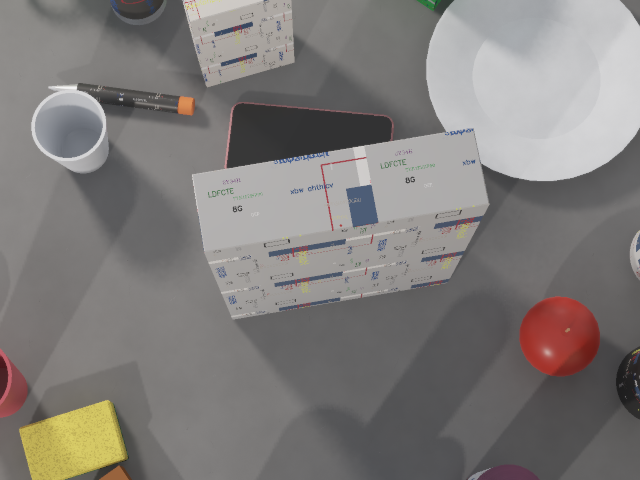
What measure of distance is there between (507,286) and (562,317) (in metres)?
0.086

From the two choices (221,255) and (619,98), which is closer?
(221,255)

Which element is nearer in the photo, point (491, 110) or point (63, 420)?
point (63, 420)

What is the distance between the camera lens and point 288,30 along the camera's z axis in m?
1.177

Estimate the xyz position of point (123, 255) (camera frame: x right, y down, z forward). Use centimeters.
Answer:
(-18.7, 1.5, 122.1)

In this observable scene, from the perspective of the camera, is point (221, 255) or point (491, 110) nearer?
point (221, 255)

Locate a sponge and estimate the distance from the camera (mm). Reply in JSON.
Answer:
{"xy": [74, 443], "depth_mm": 1157}

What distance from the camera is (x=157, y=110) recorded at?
4.080 feet

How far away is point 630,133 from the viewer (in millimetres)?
1225

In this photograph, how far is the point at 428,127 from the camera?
124.9 centimetres

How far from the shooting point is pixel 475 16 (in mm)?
1260

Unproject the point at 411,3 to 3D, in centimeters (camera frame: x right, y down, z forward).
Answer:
(9.1, -23.6, 127.6)

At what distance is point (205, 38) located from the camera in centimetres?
113.7

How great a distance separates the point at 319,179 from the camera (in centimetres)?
91.8

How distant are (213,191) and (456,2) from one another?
443 mm

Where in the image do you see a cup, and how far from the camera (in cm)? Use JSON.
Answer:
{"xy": [72, 130], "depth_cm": 124.2}

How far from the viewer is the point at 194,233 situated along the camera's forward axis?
1226mm

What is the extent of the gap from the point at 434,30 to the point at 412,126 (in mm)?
96

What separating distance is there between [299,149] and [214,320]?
7.23 inches
